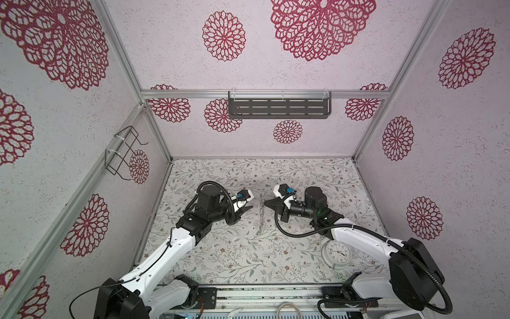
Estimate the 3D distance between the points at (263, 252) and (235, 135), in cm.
66.3
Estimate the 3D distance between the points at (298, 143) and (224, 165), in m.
0.475
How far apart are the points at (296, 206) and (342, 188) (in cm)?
52.3
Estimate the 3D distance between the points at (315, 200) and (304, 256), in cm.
35.9
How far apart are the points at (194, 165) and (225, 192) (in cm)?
71.3
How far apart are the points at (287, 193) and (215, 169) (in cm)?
64.2
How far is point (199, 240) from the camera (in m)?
0.585
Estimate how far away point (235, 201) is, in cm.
69.3
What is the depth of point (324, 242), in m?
0.845
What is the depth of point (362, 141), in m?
1.177
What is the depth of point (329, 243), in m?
0.845
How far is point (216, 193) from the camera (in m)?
0.599
